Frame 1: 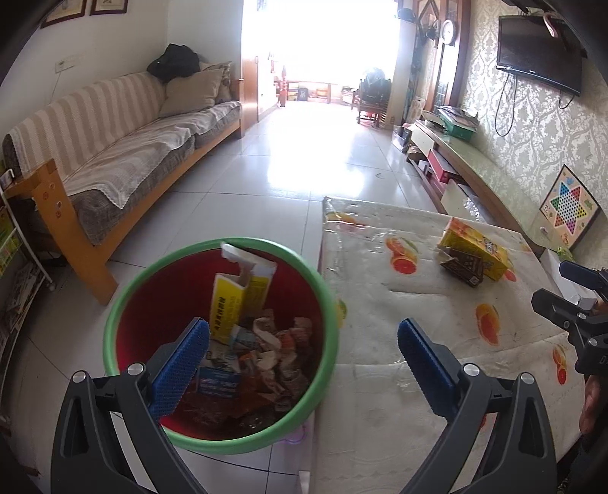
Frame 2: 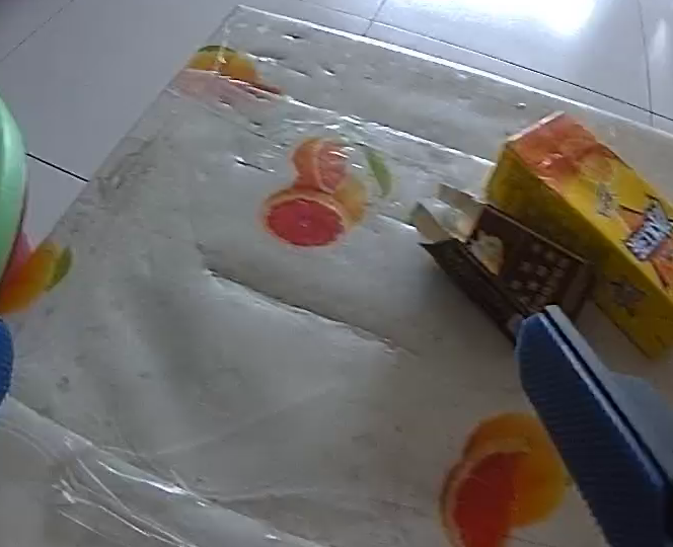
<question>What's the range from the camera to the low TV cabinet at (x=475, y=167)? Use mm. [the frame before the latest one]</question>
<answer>About 861 mm.</answer>
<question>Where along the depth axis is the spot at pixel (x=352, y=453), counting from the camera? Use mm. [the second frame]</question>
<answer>Estimated at 245 mm.</answer>
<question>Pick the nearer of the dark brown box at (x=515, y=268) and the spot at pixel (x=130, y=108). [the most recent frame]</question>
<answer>The dark brown box at (x=515, y=268) sits closer.</answer>
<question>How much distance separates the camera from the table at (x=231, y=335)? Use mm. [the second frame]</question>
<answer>The depth is 268 mm.</answer>
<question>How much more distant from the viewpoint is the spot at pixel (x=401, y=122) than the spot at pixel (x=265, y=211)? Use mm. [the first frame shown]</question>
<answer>Approximately 1416 mm.</answer>
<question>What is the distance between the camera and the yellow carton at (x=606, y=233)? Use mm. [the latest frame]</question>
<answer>About 271 mm from the camera.</answer>
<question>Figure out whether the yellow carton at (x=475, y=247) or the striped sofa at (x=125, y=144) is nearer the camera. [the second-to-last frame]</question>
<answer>Pretty sure it's the yellow carton.</answer>
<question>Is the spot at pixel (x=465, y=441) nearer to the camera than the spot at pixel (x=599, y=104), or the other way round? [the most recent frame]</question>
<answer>The spot at pixel (x=465, y=441).</answer>
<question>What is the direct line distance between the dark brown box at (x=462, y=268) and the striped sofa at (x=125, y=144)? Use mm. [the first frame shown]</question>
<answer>Roughly 1467 mm.</answer>
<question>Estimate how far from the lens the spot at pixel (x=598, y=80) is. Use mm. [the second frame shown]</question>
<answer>I'd estimate 1125 mm.</answer>
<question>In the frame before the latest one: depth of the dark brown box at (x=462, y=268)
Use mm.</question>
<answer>The dark brown box at (x=462, y=268) sits about 284 mm away.</answer>
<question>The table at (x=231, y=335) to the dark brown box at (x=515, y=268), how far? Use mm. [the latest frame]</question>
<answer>Around 132 mm, point to point.</answer>
